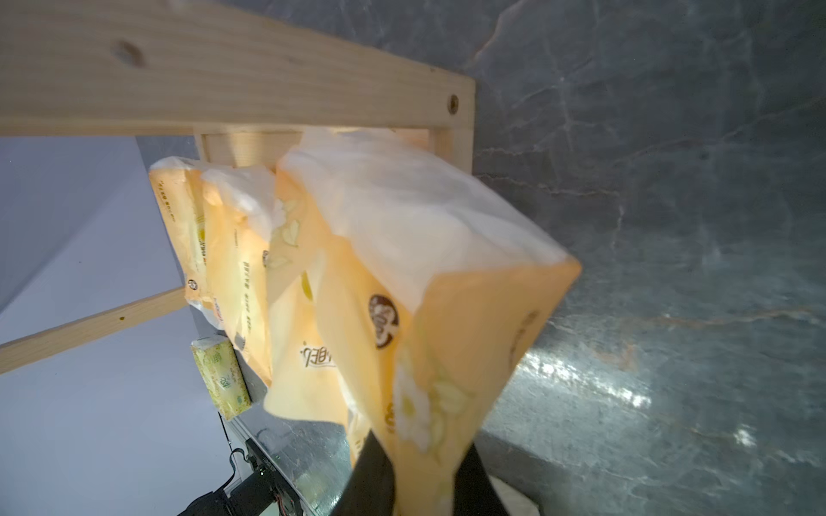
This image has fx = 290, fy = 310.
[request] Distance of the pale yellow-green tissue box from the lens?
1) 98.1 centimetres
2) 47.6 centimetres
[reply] 2) 47.6 centimetres
